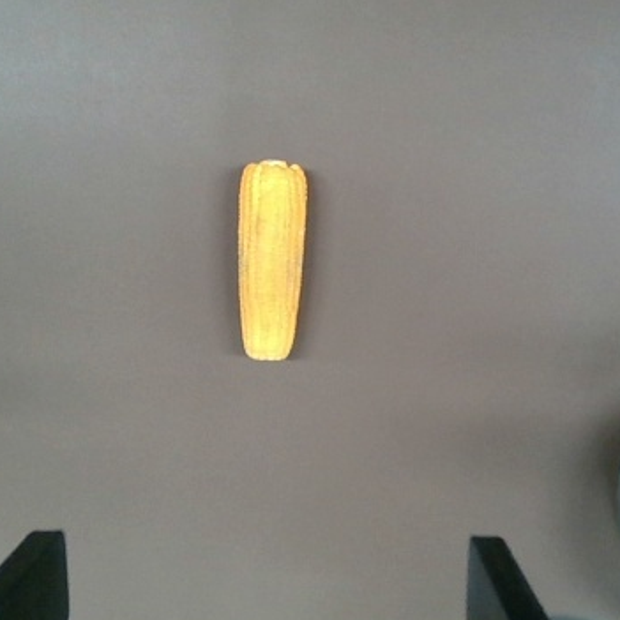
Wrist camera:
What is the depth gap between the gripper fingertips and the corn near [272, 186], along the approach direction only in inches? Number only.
14
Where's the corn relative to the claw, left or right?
left
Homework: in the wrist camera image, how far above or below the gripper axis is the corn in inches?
up 4
